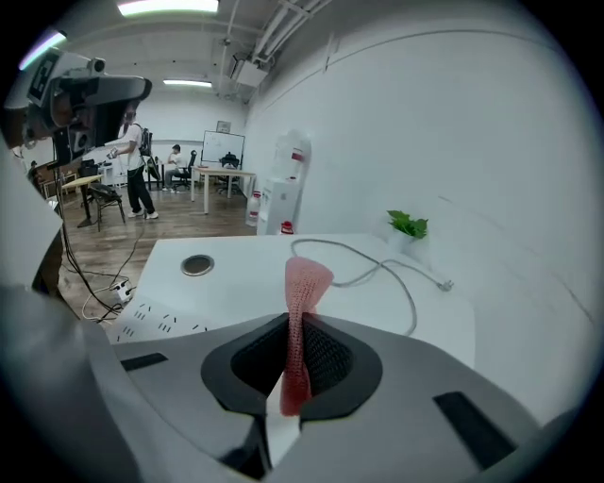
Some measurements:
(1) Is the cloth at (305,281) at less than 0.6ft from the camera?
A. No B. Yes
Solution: B
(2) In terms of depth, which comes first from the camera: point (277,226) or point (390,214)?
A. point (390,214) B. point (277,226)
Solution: A
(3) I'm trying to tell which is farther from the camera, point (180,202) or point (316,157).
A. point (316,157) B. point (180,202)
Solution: B
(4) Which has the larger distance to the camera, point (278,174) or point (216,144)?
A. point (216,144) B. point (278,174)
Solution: A
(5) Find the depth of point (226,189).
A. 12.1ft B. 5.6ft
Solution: A
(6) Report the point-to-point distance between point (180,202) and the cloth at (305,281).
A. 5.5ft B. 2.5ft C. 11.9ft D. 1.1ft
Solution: C
